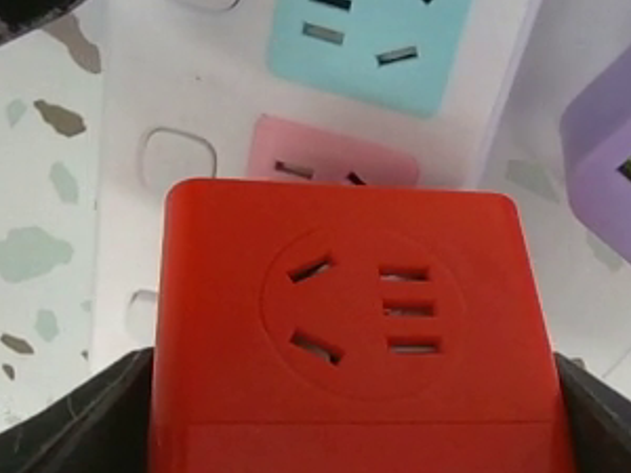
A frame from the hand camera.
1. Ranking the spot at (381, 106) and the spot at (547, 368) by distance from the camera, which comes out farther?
Checking the spot at (381, 106) against the spot at (547, 368), the farther from the camera turns out to be the spot at (381, 106).
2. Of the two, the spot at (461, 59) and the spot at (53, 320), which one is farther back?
Of the spot at (461, 59) and the spot at (53, 320), the one sitting further away is the spot at (53, 320).
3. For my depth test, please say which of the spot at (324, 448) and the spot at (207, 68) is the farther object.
Measured from the camera, the farther of the spot at (324, 448) and the spot at (207, 68) is the spot at (207, 68).
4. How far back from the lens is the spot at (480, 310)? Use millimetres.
The distance between the lens and the spot at (480, 310) is 130 mm.
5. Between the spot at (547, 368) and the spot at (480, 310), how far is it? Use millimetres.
The actual distance between the spot at (480, 310) and the spot at (547, 368) is close to 14 mm.
